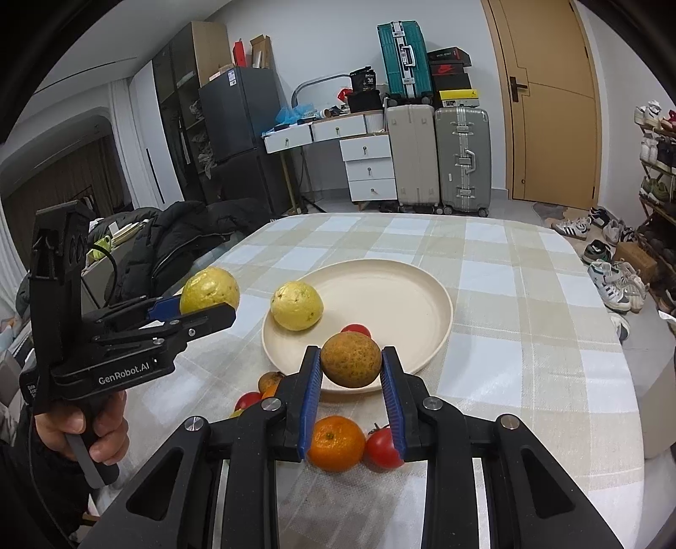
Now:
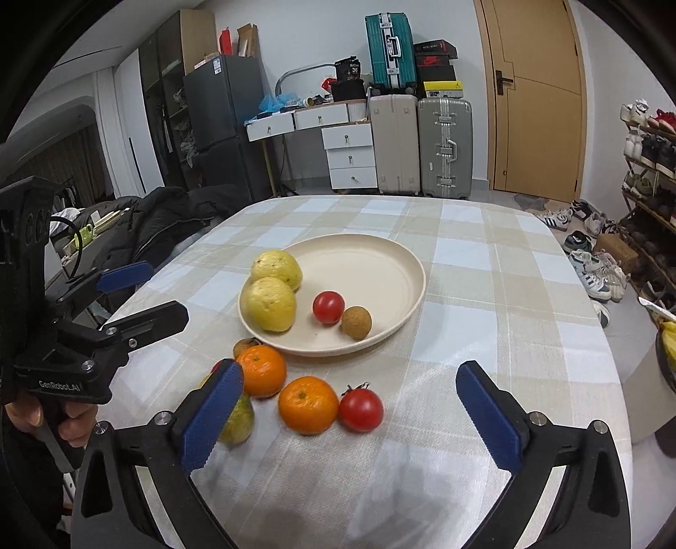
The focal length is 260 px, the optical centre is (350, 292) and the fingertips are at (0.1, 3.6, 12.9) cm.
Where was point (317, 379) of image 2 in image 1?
[345, 419]
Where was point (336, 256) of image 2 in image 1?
[361, 282]
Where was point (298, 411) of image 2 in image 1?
[326, 451]
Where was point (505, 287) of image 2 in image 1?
[530, 314]
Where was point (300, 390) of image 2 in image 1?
[328, 430]
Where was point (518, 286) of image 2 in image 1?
[542, 313]
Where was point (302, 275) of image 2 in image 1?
[324, 309]
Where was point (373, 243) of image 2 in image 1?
[398, 269]
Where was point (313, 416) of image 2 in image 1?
[341, 456]
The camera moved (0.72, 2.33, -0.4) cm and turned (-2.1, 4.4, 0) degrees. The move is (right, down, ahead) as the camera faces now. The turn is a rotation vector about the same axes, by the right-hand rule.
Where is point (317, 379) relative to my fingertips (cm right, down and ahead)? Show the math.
In image 1: (345, 419)
Lens distortion: too large to triangulate
Depth ≈ 18.3 cm
Right of the camera ≈ -2.4 cm
Down from the camera ≈ 6.4 cm
From the fingertips = (right, down, depth) - fingertips = (-2.4, 6.4, 18.3) - (0.1, 3.6, 12.9) = (-2.5, 2.8, 5.4) cm
Between the fingers? no
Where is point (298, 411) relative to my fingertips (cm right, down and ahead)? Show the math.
In image 1: (326, 451)
Lens distortion: too large to triangulate
Depth ≈ 16.2 cm
Right of the camera ≈ -3.5 cm
Down from the camera ≈ 8.1 cm
From the fingertips = (right, down, depth) - fingertips = (-3.5, 8.1, 16.2) - (0.1, 3.6, 12.9) = (-3.6, 4.5, 3.3) cm
Between the fingers? no
